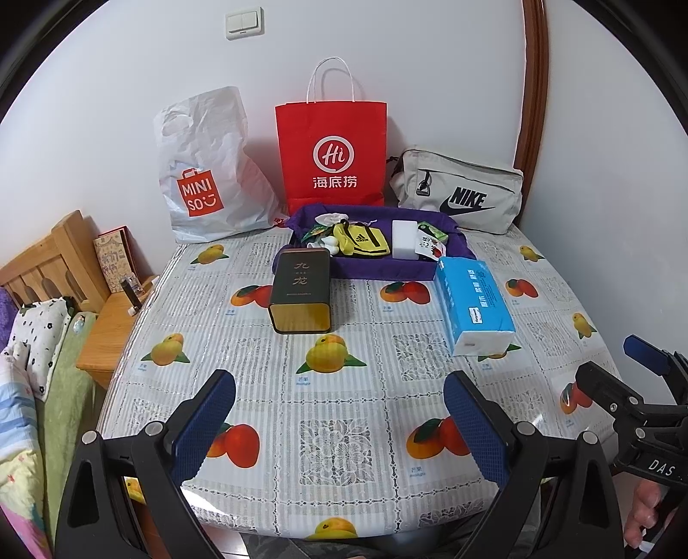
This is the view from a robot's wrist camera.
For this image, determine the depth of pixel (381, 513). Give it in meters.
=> 0.199 m.
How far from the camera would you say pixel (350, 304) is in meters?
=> 0.410 m.
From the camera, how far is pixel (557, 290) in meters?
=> 0.431 m.
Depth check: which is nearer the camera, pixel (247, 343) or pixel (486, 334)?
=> Pixel (486, 334).
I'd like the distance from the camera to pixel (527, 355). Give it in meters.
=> 0.323 m.
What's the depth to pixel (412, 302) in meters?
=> 0.412 m.
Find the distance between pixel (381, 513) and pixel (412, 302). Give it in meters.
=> 0.309 m.
